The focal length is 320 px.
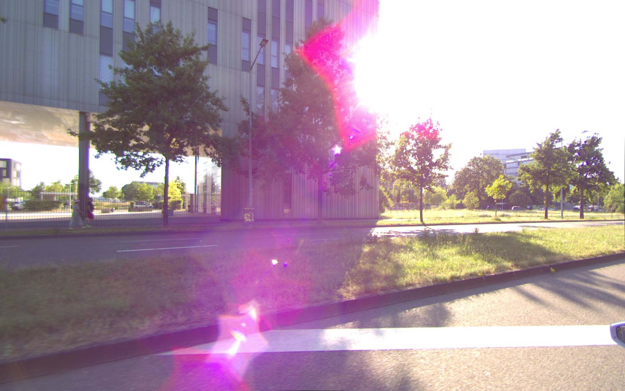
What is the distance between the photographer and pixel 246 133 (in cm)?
2158

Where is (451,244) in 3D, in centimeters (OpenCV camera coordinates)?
(377, 123, 880)

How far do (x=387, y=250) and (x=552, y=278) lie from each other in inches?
131

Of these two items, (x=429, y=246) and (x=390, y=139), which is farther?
(x=390, y=139)

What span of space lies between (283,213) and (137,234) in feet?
49.0

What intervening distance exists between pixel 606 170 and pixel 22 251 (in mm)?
55902

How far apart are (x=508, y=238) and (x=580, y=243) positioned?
1877 mm

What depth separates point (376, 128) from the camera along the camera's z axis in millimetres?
21584

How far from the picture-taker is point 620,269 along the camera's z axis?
7.07 meters

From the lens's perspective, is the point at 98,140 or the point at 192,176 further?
the point at 192,176

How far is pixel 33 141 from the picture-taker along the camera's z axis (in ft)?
109

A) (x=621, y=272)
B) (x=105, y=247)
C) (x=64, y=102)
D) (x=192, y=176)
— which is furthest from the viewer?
(x=192, y=176)

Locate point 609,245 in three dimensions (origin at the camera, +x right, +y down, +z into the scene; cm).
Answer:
(851, 132, 927)

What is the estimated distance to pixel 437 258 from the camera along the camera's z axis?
22.4 ft

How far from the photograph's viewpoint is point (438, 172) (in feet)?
88.6

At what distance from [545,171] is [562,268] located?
35.9 metres

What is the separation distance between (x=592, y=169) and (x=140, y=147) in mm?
50706

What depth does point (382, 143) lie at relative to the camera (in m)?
21.7

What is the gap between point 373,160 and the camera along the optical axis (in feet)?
72.3

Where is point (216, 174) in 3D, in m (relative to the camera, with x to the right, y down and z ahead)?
(-7.95, -1.83, 26.03)

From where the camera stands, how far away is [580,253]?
809cm

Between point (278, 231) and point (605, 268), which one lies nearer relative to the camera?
point (605, 268)

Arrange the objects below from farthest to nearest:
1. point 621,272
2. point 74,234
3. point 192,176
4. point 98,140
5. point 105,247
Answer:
point 192,176, point 98,140, point 74,234, point 105,247, point 621,272
